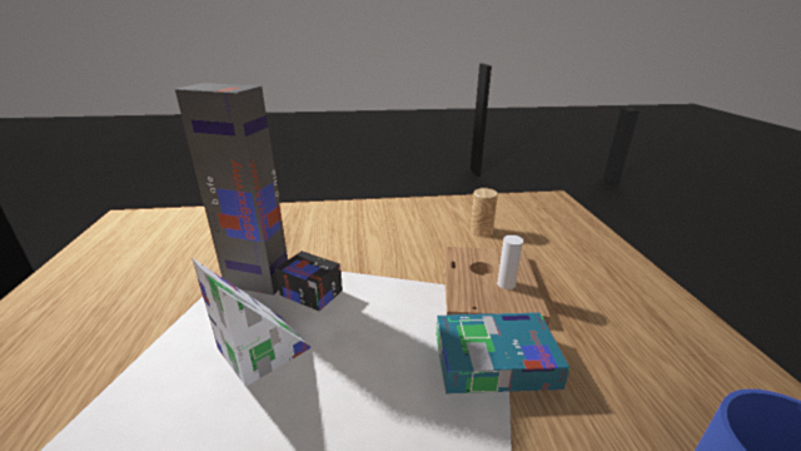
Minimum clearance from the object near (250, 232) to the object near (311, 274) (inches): 0.3
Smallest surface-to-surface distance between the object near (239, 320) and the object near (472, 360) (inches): 5.1
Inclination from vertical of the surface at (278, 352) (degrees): 0
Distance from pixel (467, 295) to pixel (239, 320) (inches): 9.9
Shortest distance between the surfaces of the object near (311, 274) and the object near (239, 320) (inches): 1.1
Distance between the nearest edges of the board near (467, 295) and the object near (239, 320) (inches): 5.9
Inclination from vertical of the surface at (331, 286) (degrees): 0
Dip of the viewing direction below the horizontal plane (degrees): 28
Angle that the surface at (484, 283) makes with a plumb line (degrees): 90
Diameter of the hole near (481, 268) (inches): 1.2
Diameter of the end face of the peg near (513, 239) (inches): 0.8
